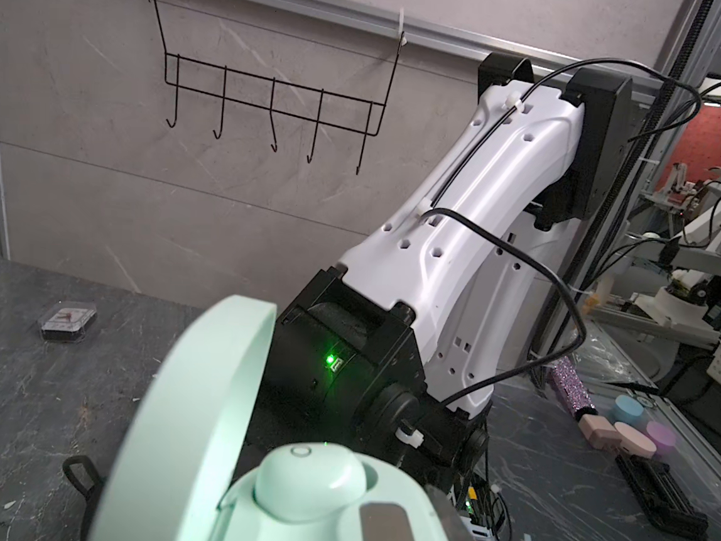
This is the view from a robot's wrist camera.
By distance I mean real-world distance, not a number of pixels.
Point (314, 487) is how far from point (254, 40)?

Approx. 67.4 centimetres.

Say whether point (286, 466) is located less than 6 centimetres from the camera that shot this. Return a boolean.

False

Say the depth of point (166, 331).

Approx. 65.1 centimetres.

